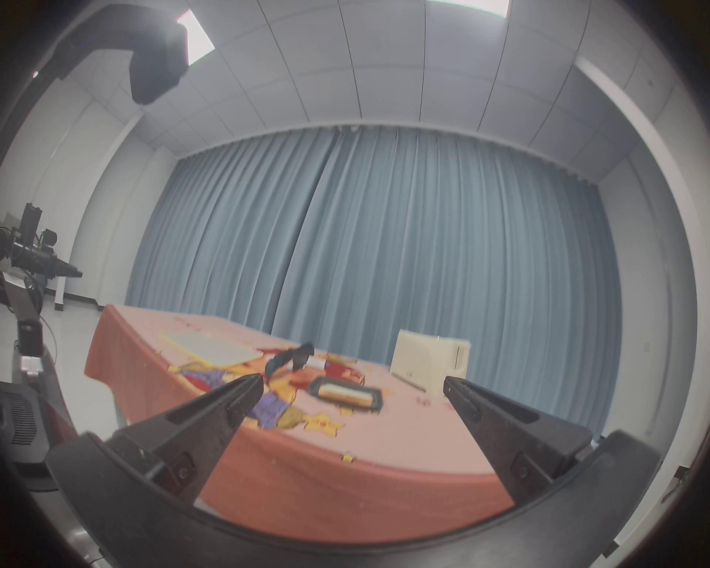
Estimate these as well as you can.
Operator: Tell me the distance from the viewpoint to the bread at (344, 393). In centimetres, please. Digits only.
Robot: 32.3
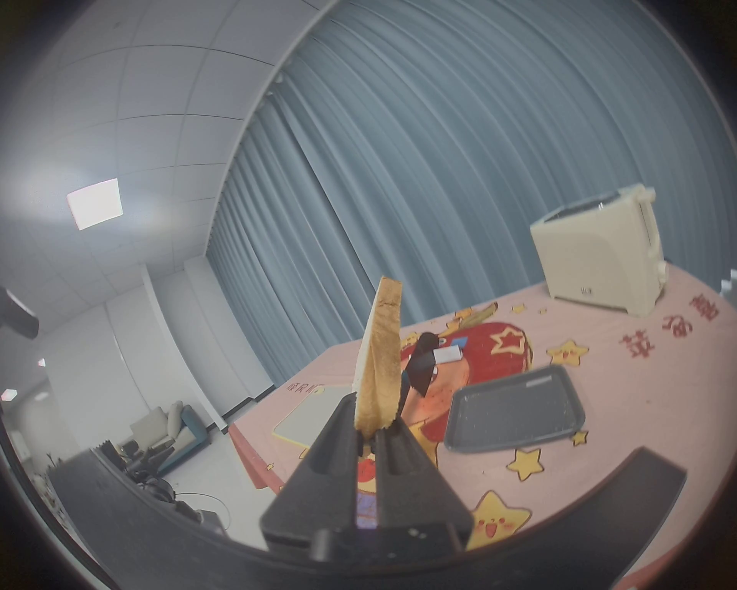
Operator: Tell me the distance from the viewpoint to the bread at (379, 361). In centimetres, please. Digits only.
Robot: 7.5
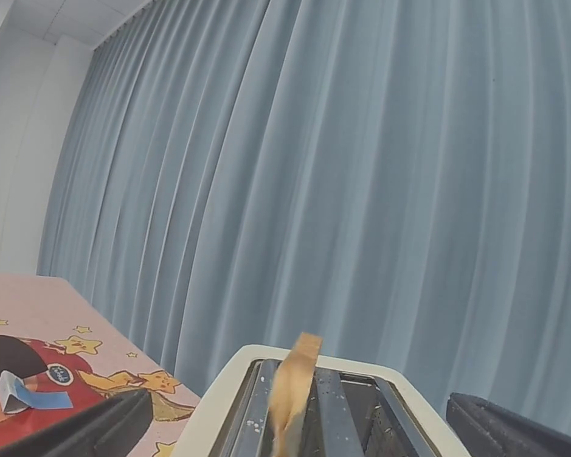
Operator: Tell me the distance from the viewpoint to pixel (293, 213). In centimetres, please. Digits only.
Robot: 97.9
